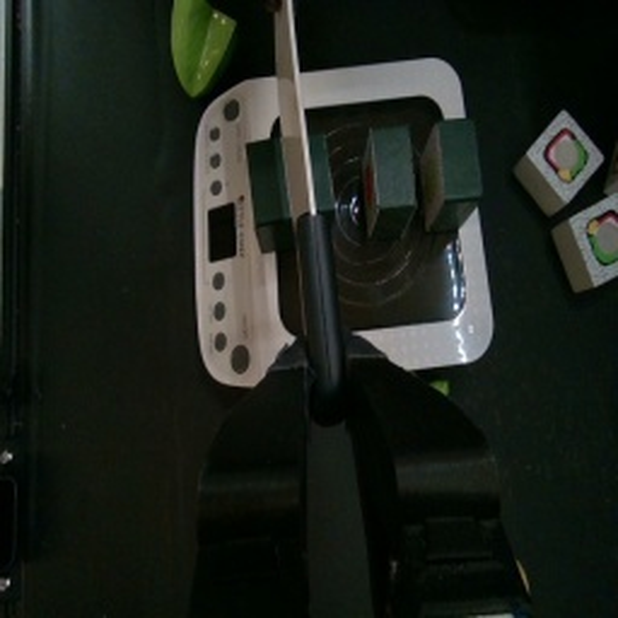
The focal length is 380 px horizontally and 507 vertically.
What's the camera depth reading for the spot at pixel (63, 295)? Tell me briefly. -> Looks like 11.0 in.
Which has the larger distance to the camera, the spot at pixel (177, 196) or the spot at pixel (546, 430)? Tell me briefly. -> The spot at pixel (177, 196) is the more distant one.
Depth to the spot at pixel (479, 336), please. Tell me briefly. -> Its depth is about 9.0 in.
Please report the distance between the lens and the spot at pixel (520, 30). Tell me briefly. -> 11.8 in.
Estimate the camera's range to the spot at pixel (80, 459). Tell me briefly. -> The spot at pixel (80, 459) sits about 10.1 in away.
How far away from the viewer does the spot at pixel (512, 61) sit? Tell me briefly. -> I'd estimate 11.7 in.
